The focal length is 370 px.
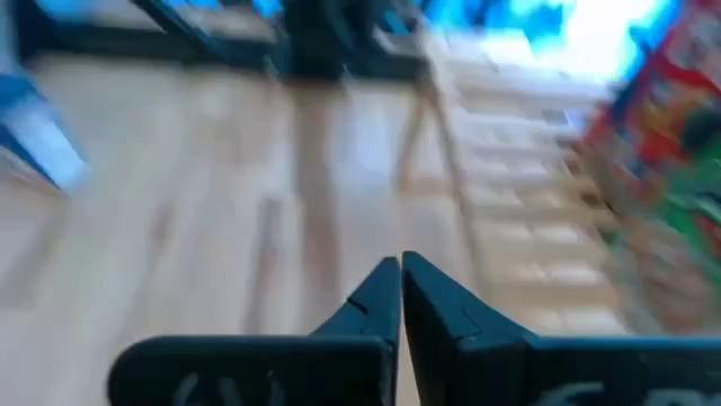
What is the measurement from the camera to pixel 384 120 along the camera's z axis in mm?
513

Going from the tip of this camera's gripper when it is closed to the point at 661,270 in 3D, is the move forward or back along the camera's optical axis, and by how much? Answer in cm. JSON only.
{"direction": "forward", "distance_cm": 6.9}

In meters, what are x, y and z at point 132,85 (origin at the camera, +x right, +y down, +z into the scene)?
(-0.313, -0.157, 0.483)

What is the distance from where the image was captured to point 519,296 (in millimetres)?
194

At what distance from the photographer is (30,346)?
0.29 m

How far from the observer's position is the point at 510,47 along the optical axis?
358 mm

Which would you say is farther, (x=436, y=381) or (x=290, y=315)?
(x=290, y=315)

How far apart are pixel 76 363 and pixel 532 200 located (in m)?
0.37

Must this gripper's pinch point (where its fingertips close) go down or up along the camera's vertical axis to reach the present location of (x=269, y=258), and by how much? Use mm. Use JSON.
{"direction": "down", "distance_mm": 38}

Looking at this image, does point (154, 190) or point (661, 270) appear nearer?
point (661, 270)

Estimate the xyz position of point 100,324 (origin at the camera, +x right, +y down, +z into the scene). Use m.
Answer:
(-0.228, 0.104, 0.310)

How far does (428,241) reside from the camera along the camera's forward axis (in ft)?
1.33

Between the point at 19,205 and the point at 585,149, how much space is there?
51.5 centimetres

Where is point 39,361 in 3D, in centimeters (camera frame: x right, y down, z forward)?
(-26.0, 12.6, 28.8)

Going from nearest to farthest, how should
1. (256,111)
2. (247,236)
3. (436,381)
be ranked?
(436,381) → (247,236) → (256,111)

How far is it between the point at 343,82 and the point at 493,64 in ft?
0.91

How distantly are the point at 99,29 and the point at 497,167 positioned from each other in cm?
58.3

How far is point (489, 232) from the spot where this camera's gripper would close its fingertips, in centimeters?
12.3

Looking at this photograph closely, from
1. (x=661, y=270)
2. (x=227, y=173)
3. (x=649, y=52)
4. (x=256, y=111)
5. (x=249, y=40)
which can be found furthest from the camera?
(x=249, y=40)

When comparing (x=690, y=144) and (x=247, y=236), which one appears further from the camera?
(x=247, y=236)

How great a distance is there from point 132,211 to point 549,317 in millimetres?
390

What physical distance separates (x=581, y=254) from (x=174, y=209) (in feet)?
1.22

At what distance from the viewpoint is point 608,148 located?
0.24 m

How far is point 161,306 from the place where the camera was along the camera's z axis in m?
0.33

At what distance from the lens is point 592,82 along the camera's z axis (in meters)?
0.33

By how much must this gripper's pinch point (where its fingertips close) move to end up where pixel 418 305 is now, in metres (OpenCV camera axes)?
(0.001, 0.004, -0.029)

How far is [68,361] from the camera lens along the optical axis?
0.29m
